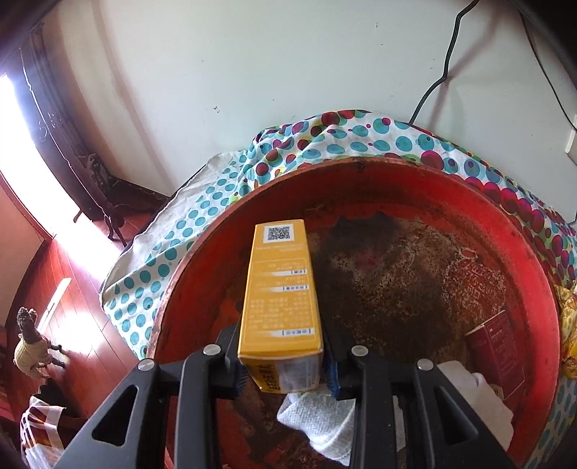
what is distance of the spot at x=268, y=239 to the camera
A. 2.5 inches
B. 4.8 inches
B
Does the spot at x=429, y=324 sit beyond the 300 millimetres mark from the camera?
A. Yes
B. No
B
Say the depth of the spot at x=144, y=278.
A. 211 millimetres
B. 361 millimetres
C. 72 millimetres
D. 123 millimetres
B
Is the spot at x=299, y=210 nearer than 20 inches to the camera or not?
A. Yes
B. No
A
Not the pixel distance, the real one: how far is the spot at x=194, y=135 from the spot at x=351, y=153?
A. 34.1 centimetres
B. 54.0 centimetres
B
